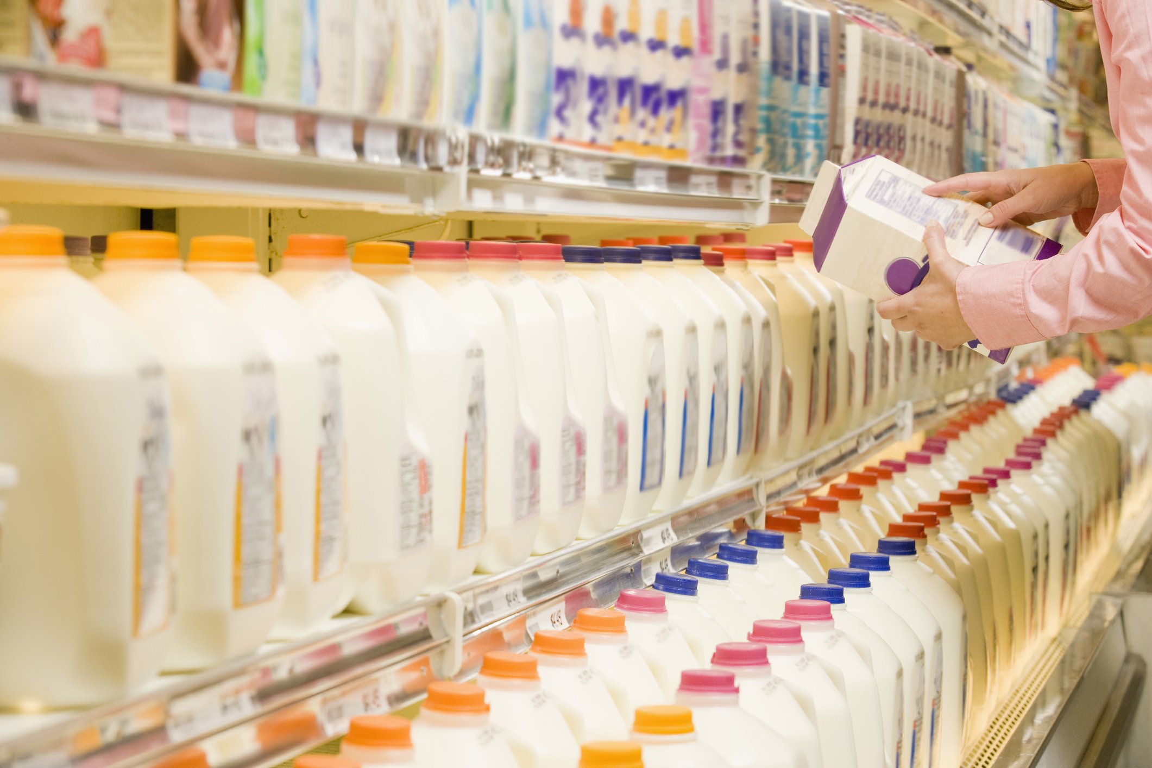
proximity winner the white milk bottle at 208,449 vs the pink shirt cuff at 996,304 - the white milk bottle
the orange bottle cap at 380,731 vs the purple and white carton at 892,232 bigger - the purple and white carton
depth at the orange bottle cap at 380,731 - 4ft
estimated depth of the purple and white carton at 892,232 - 5ft
